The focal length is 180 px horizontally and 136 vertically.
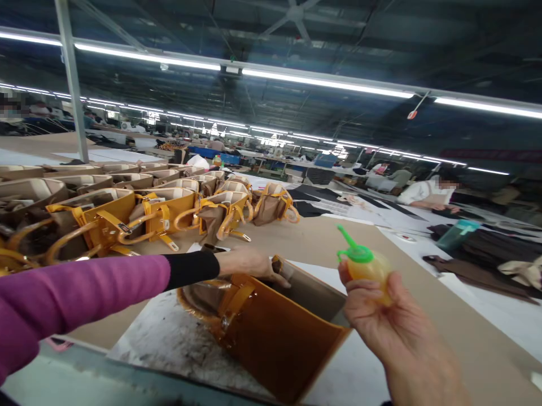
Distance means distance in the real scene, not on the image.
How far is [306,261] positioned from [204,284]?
33.6 cm

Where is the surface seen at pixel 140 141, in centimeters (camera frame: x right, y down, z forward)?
(-367.6, -229.0, 429.1)

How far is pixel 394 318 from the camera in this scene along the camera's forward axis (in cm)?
22.6

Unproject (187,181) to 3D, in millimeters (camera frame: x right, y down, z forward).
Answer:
(-360, -123, 699)

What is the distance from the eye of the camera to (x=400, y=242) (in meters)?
1.044

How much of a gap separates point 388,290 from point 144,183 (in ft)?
2.496

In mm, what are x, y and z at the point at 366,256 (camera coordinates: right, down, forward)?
(111, 85, 236)

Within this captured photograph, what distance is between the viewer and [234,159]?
13.249ft

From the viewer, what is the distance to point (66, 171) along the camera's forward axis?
0.516 meters

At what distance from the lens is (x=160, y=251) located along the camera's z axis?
47.7 cm

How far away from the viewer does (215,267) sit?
0.743 feet

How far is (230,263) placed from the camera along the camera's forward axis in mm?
244

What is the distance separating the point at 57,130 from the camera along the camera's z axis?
1616 mm

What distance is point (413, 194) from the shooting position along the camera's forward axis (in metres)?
2.420

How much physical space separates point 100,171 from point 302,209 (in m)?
1.048
